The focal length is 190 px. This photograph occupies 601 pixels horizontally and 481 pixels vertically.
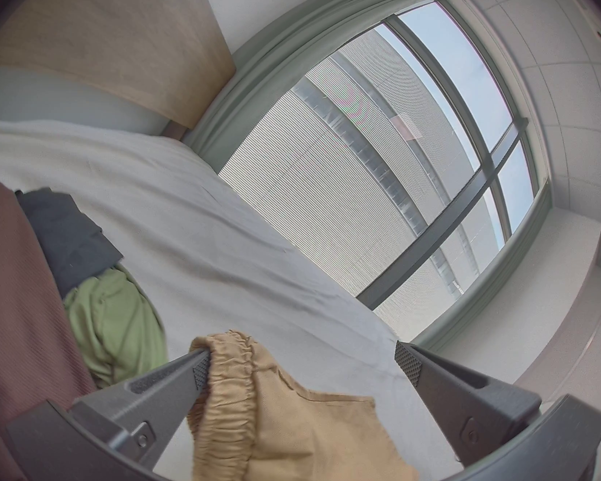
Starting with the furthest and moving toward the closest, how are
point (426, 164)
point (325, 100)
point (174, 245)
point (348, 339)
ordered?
1. point (426, 164)
2. point (325, 100)
3. point (348, 339)
4. point (174, 245)

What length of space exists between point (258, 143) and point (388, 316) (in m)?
1.56

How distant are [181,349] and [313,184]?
1064mm

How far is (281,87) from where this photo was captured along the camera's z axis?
0.79 meters

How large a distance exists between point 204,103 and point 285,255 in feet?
2.77

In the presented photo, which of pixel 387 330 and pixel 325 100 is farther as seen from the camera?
pixel 387 330

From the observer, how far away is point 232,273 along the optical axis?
0.37 m

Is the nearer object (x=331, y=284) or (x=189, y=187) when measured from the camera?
(x=189, y=187)

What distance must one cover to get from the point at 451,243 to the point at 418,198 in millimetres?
466

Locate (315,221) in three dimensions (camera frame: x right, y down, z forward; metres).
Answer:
(0.097, -0.122, 1.183)

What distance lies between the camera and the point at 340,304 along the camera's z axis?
82.9cm

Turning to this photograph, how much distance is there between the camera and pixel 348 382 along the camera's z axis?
0.36 m

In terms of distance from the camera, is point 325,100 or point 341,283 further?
point 341,283

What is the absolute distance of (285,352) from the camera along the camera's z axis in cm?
30.4

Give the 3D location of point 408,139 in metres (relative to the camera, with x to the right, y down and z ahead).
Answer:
(0.719, -0.691, 1.077)

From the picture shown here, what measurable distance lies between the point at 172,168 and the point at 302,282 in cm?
57.9

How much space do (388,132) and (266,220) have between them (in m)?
0.96

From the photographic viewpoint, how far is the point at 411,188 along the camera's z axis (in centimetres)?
119.1

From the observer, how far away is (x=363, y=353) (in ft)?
1.83

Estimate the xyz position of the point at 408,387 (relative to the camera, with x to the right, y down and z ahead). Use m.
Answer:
(0.460, 0.614, 0.583)

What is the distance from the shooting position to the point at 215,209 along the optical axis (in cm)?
55.9

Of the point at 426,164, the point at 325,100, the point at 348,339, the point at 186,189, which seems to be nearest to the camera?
the point at 186,189

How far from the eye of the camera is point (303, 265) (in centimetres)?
86.8
